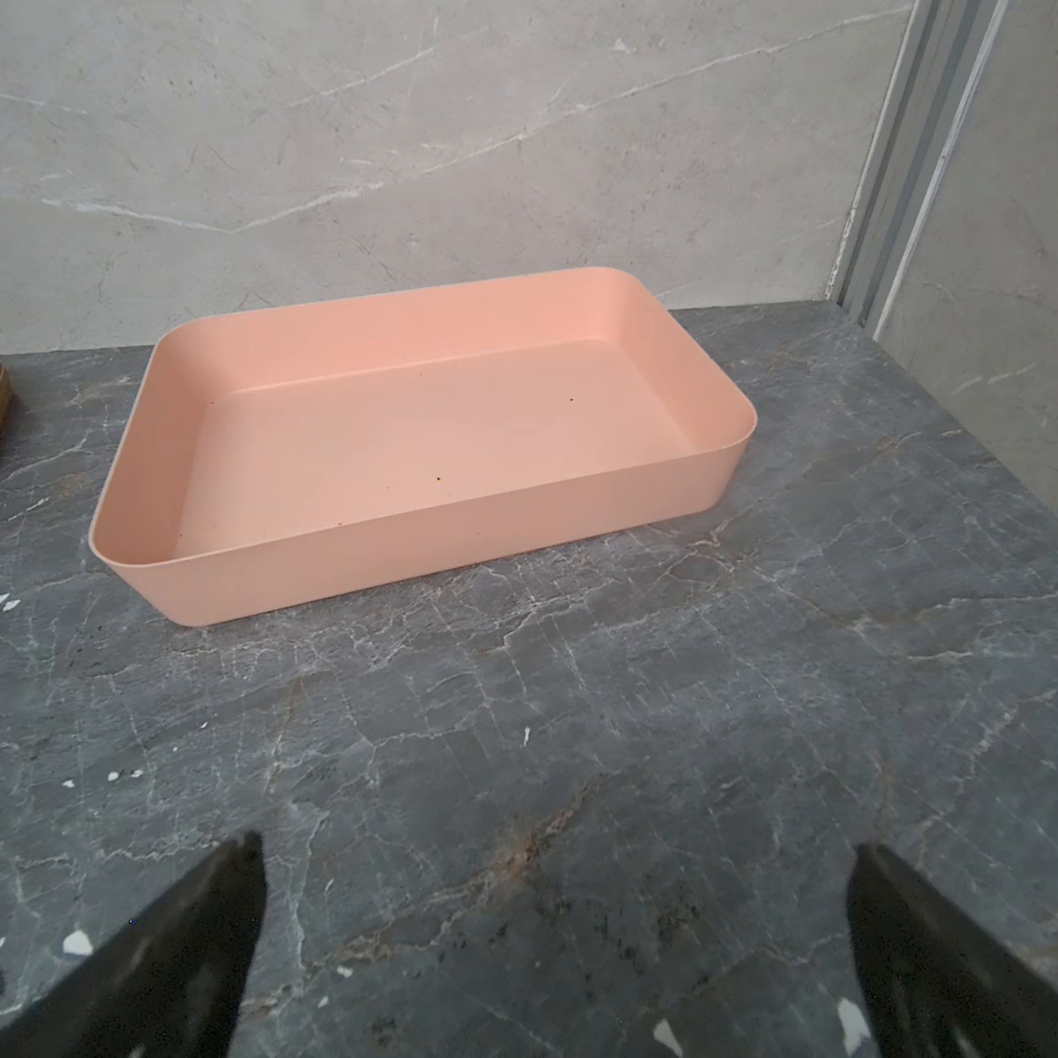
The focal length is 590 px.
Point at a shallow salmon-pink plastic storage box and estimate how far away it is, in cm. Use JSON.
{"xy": [361, 443], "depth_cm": 33.1}
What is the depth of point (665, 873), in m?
0.184
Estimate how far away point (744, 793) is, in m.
0.201
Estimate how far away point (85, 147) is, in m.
0.352
